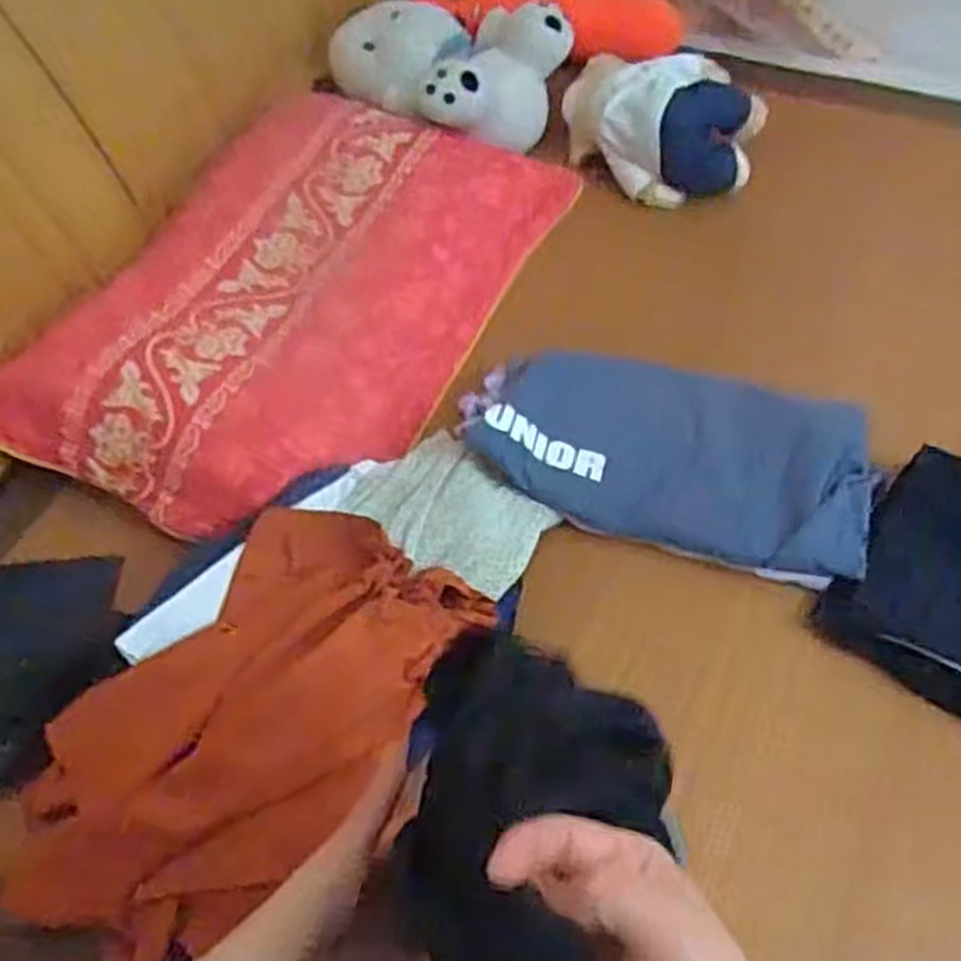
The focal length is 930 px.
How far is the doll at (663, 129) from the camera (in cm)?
121.1
